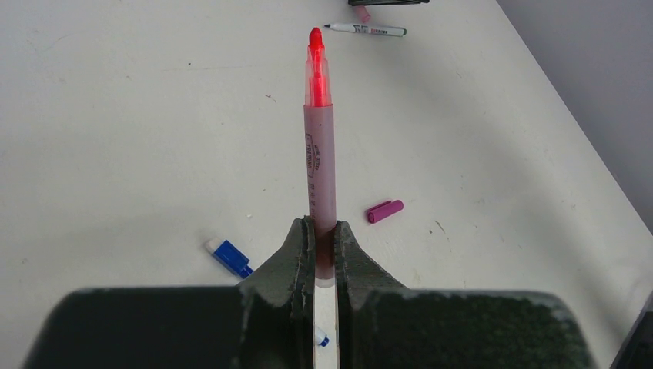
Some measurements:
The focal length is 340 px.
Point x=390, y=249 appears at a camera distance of 30.7 centimetres.
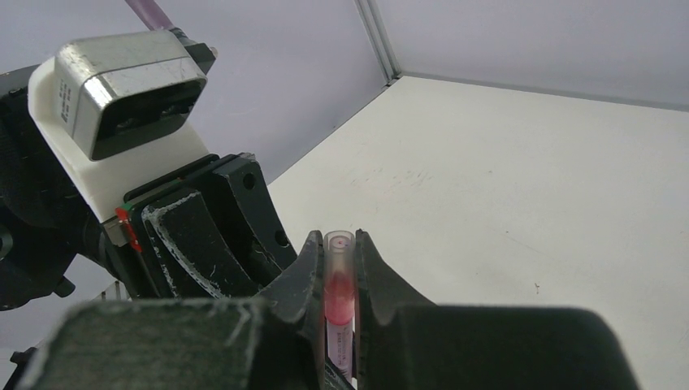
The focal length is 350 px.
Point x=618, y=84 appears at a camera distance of 46.3 centimetres.
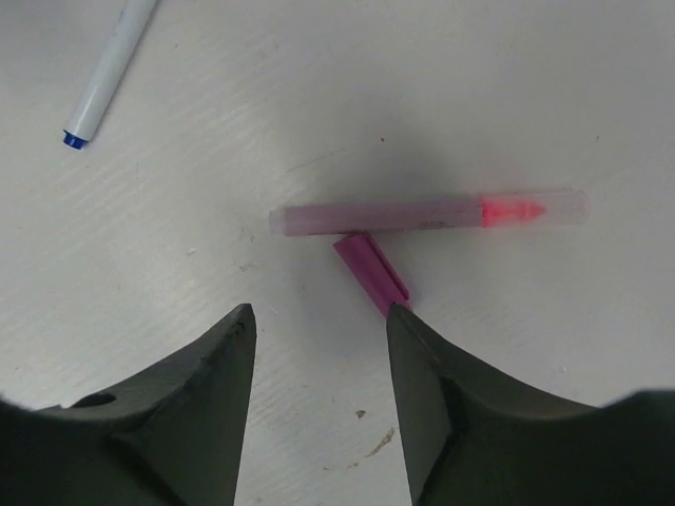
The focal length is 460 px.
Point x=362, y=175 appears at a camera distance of 18.1 centimetres.
